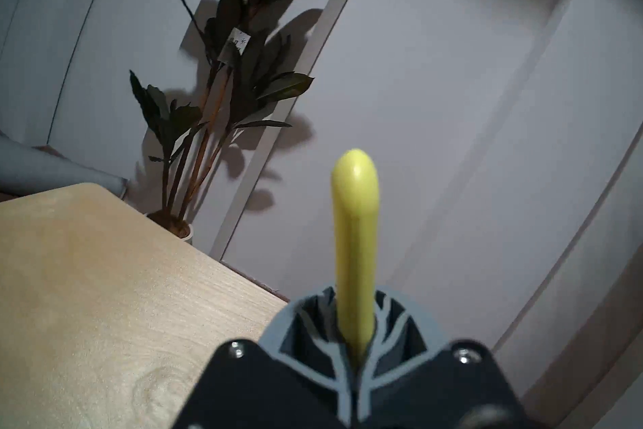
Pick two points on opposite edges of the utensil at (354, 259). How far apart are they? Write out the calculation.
Actual size ≈ 1.0 cm
Opposite edges: (335, 260), (376, 258)
Size in pixels = √((376 − 335)² + (260 − 258)²) = 41 px
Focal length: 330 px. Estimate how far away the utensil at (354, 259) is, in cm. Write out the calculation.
Depth = focal length × actual size / size in pixels = 330 × 1.0 / 41 = 8.0 cm
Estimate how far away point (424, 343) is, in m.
0.083
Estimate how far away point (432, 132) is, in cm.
142.1
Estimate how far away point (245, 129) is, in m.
1.319
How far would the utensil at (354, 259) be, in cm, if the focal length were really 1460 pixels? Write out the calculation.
Depth = focal length × actual size / size in pixels = 1460 × 1.0 / 41 = 35.6 cm
